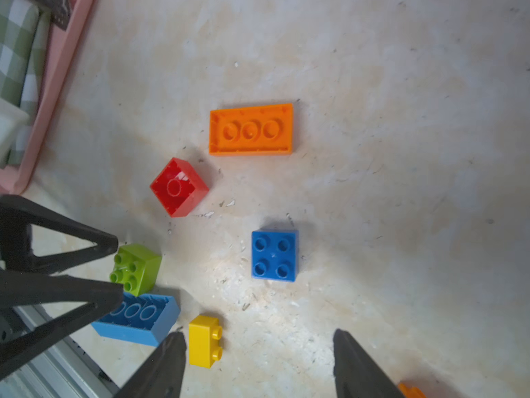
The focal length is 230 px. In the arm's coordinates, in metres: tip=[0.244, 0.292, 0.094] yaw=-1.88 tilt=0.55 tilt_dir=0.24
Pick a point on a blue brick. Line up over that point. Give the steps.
Blue brick: at (274, 245)
Where the gripper would land: (290, 285)
Error right in the picture ≈ -0.011 m
Error up in the picture ≈ 0.025 m
Picture right, in the arm's axes = (cos(yaw), sin(yaw)) = (cos(-1.88), sin(-1.88)) = (-0.304, -0.953)
Picture up, in the arm's axes = (-sin(yaw), cos(yaw)) = (0.953, -0.304)
Move = error right × picture right + error up × picture up = -0.011 × (-0.304, -0.953) + 0.025 × (0.953, -0.304) = (0.027, 0.003) m
New position = tip + move = (0.244, 0.292) + (0.027, 0.003) = (0.271, 0.295) m
Distance to move = √(0.027² + 0.003²) = 0.027 m
Lined up before the move (within 0.02 m)? 0.027 ≥ 0.02, so no
